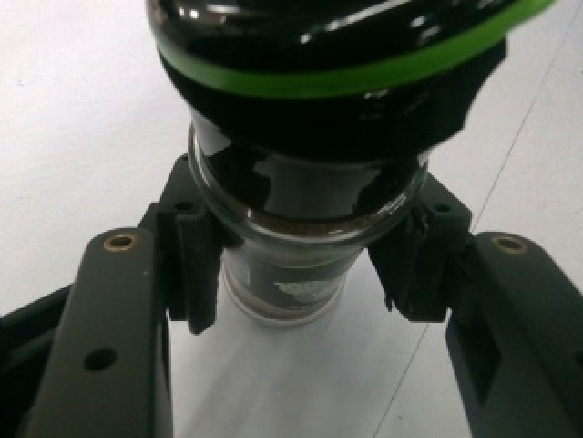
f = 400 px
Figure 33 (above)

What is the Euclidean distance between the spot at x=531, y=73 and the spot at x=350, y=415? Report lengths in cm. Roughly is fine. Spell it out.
seventeen centimetres
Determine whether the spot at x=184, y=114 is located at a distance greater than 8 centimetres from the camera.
yes
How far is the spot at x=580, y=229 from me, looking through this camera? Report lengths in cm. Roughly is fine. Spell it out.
sixteen centimetres
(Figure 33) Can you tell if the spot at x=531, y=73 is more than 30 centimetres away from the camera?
no
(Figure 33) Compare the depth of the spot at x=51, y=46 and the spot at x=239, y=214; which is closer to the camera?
the spot at x=239, y=214
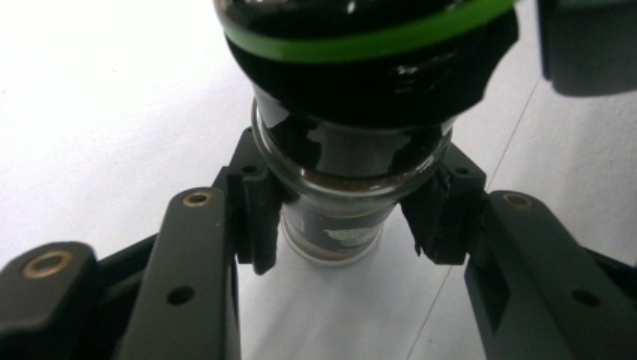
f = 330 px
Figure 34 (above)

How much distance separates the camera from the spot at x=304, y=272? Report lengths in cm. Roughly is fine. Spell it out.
thirteen centimetres
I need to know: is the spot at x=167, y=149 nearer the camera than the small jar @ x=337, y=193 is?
no
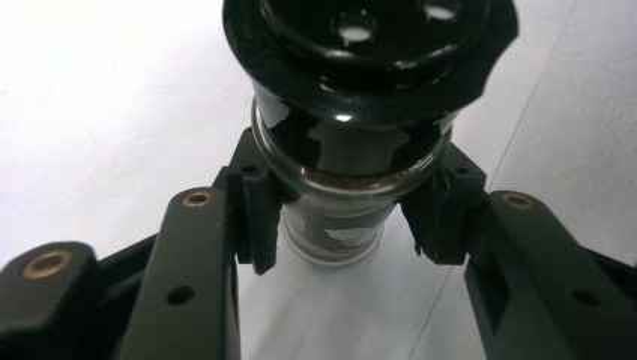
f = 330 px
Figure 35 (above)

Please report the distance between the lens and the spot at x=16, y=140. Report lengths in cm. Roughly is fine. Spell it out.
sixteen centimetres
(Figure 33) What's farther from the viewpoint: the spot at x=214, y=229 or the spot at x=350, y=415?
the spot at x=350, y=415
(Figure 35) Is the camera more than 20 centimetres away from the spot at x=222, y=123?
no
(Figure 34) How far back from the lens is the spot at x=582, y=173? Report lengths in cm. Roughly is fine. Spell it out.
fifteen centimetres
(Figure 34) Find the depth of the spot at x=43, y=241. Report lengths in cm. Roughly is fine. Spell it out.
thirteen centimetres
